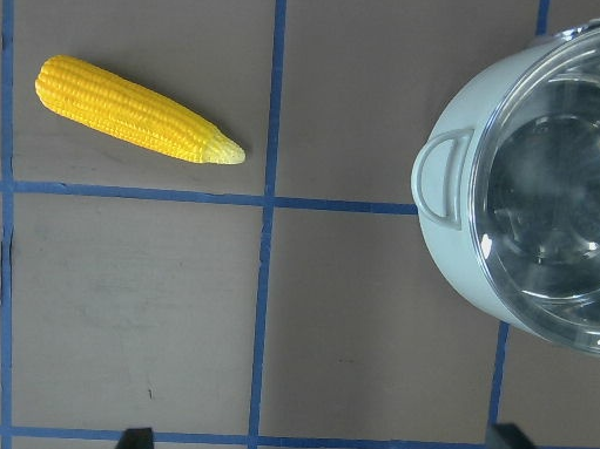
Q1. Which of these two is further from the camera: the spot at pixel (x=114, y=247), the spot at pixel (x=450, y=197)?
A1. My answer is the spot at pixel (x=114, y=247).

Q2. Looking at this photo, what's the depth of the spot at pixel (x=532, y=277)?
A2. That's 19.5 inches.

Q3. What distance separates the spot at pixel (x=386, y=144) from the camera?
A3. Estimated at 20.2 inches.

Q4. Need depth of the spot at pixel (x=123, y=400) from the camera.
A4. Close to 20.3 inches.

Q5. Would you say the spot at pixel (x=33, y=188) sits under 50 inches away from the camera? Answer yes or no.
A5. Yes

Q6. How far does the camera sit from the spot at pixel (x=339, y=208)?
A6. 20.3 inches, roughly.

